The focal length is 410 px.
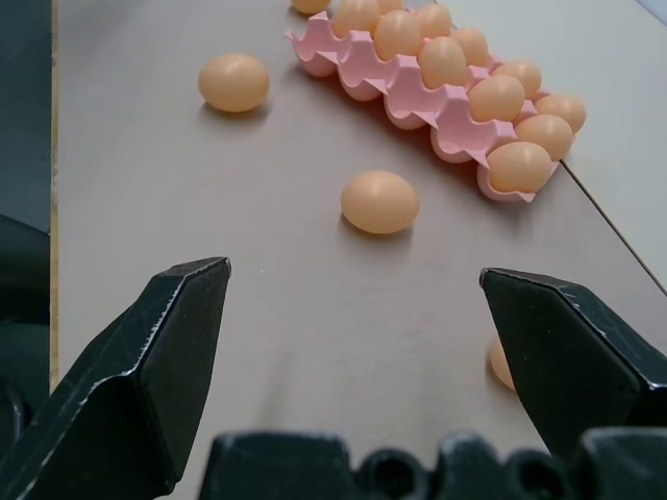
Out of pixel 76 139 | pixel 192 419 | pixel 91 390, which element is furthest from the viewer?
pixel 76 139

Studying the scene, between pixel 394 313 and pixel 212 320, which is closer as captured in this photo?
pixel 212 320

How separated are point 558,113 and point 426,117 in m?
0.110

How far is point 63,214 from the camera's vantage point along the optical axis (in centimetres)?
23.0

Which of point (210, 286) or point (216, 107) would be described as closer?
point (210, 286)

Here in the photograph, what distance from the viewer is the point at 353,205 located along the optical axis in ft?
0.774

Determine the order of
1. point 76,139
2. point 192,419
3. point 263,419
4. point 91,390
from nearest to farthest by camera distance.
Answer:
point 91,390
point 192,419
point 263,419
point 76,139

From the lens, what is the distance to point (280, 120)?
30.9 cm

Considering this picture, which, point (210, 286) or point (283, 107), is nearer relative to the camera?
point (210, 286)

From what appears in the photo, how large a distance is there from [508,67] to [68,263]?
33.8cm

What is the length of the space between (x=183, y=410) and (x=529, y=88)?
0.350 m

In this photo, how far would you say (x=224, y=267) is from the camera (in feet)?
0.335

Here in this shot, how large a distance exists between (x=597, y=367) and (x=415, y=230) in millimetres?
209

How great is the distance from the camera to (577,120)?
0.312m

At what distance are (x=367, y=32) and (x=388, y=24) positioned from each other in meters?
0.017

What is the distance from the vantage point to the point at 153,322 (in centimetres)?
6.3

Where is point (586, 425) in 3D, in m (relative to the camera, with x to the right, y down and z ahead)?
(0.042, 0.029, 0.066)

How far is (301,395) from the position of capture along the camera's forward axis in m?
0.197

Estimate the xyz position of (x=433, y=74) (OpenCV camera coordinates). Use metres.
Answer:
(0.078, -0.130, 0.305)

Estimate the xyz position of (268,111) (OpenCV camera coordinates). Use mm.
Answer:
(-45, -104, 311)

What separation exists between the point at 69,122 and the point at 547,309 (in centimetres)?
30.2

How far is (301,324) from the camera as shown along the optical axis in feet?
0.710

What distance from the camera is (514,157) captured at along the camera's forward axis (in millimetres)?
271
